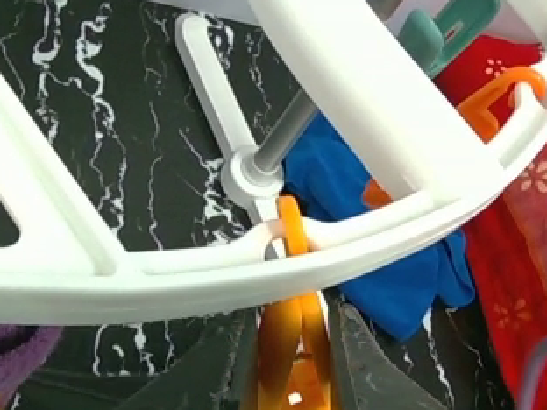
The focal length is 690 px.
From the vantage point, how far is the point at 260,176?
2.127 ft

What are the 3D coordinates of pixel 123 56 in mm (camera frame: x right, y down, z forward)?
(-147, -146, 687)

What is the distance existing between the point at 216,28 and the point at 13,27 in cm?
21.2

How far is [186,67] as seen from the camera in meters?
0.710

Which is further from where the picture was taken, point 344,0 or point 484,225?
point 484,225

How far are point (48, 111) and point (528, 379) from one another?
52.4cm

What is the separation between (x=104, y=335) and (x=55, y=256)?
1.513ft

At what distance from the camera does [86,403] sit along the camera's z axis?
0.510 meters

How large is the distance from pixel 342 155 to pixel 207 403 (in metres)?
0.620

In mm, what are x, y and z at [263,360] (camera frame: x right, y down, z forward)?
(-2, 30, 133)

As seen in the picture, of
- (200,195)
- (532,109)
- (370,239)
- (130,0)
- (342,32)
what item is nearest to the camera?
(370,239)

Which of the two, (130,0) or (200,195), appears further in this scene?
(130,0)

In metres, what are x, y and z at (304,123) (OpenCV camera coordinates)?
(0.026, -0.068, 0.575)

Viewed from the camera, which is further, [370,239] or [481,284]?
[481,284]

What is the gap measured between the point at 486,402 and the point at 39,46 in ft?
1.841

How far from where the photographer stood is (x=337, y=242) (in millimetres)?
132

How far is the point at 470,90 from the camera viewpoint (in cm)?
74.7

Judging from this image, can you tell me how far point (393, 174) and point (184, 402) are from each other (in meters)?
0.083

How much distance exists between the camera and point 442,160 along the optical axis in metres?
0.151

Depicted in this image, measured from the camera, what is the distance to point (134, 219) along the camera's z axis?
2.006ft

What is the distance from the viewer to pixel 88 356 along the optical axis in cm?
54.1

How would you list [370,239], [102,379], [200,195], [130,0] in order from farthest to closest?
[130,0] → [200,195] → [102,379] → [370,239]

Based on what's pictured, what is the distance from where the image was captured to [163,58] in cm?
70.8
